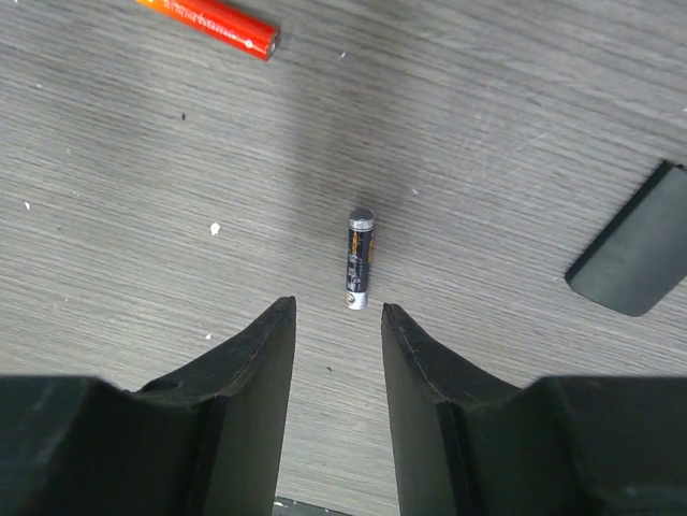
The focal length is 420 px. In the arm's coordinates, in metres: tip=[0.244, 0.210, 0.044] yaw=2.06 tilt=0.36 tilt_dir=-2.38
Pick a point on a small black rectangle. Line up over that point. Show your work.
Small black rectangle: pixel (633, 263)
Going straight down, the gripper lands at: (344, 273)
Error right in the image ≈ 0.110 m
Error up in the image ≈ 0.009 m
Image right, in the arm's axes = (cos(yaw), sin(yaw)) = (cos(2.06), sin(2.06)) = (-0.470, 0.883)
Image up, in the arm's axes = (-sin(yaw), cos(yaw)) = (-0.883, -0.470)
Move = error right × image right + error up × image up = 0.110 × (-0.470, 0.883) + 0.009 × (-0.883, -0.470) = (-0.060, 0.093) m
Target = tip + move = (0.244, 0.210) + (-0.060, 0.093) = (0.184, 0.303) m
Distance to move = √((-0.060)² + 0.093²) = 0.111 m
Lined up before the move (within 0.02 m)? 0.111 ≥ 0.02, so no
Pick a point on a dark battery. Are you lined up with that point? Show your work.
Dark battery: pixel (361, 219)
Going straight down, the gripper lands at: (344, 273)
Error right in the image ≈ 0.006 m
Error up in the image ≈ 0.024 m
Image right, in the arm's axes = (cos(yaw), sin(yaw)) = (cos(2.06), sin(2.06)) = (-0.470, 0.883)
Image up, in the arm's axes = (-sin(yaw), cos(yaw)) = (-0.883, -0.470)
Move = error right × image right + error up × image up = 0.006 × (-0.470, 0.883) + 0.024 × (-0.883, -0.470) = (-0.024, -0.006) m
Target = tip + move = (0.244, 0.210) + (-0.024, -0.006) = (0.220, 0.204) m
Distance to move = √((-0.024)² + (-0.006)²) = 0.025 m
Lined up (within 0.02 m)? 0.025 ≥ 0.02, so no
